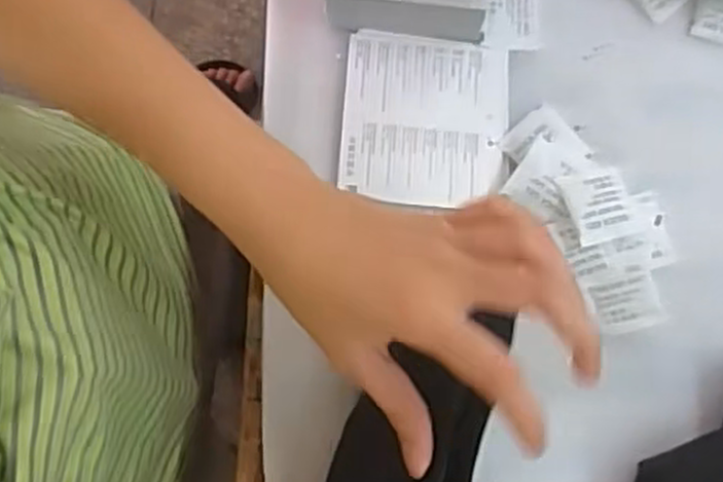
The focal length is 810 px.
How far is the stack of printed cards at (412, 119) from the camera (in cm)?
46.3
